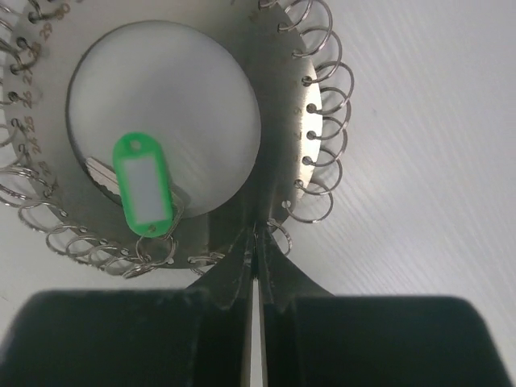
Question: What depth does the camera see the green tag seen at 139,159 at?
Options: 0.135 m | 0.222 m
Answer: 0.135 m

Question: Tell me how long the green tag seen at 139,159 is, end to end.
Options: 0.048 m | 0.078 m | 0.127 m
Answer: 0.048 m

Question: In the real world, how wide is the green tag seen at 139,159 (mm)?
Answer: 22 mm

